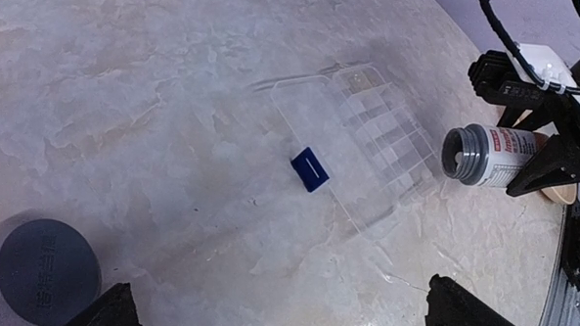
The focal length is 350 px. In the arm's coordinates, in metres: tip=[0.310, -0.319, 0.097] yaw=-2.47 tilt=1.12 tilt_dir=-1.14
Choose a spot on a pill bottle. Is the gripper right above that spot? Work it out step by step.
Pill bottle: at (487, 157)
Where the gripper would land: (209, 319)
Error right in the image ≈ 0.188 m
Error up in the image ≈ 0.103 m
Image right, in the arm's axes = (cos(yaw), sin(yaw)) = (cos(-2.47), sin(-2.47)) = (-0.783, -0.622)
Image up, in the arm's axes = (-sin(yaw), cos(yaw)) = (0.622, -0.783)
Move = error right · image right + error up · image up = 0.188 · (-0.783, -0.622) + 0.103 · (0.622, -0.783) = (-0.083, -0.198) m
Target = tip + move = (0.310, -0.319) + (-0.083, -0.198) = (0.227, -0.517) m
Length of the move = √((-0.083)² + (-0.198)²) = 0.215 m
Lined up (within 0.02 m)? 0.215 ≥ 0.02, so no
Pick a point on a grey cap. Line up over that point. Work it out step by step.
Grey cap: at (48, 258)
Where the gripper would land: (209, 319)
Error right in the image ≈ -0.083 m
Error up in the image ≈ 0.015 m
Image right, in the arm's axes = (cos(yaw), sin(yaw)) = (cos(-2.47), sin(-2.47)) = (-0.783, -0.622)
Image up, in the arm's axes = (-sin(yaw), cos(yaw)) = (0.622, -0.783)
Move = error right · image right + error up · image up = -0.083 · (-0.783, -0.622) + 0.015 · (0.622, -0.783) = (0.074, 0.040) m
Target = tip + move = (0.310, -0.319) + (0.074, 0.040) = (0.384, -0.279) m
Length of the move = √(0.074² + 0.040²) = 0.084 m
Lined up before moving (within 0.02 m)? 0.084 ≥ 0.02, so no
